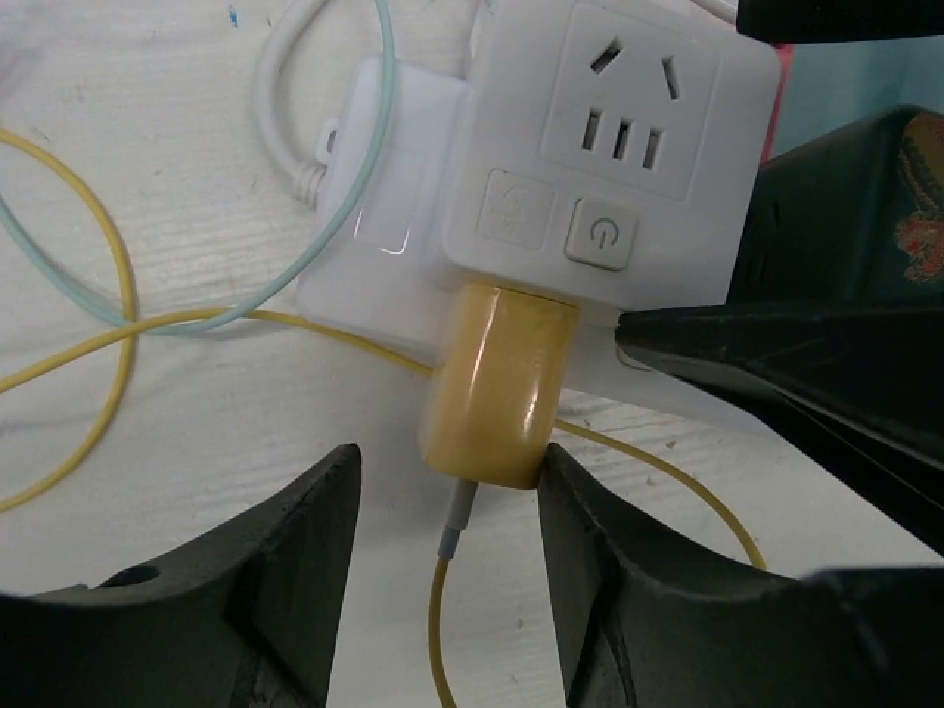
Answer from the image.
- If the camera panned left, would the white cube adapter's distance from the centre of the view grow?
1) no
2) yes
- 2
- Moving sideways, through which edge could the white cube adapter leave the frame only after the longer trip: right or left?
1) left
2) right
- 1
- Sorting by position in the frame with the highest in the image listed first, which of the white cube adapter or the yellow plug comes first?
1) the white cube adapter
2) the yellow plug
- 1
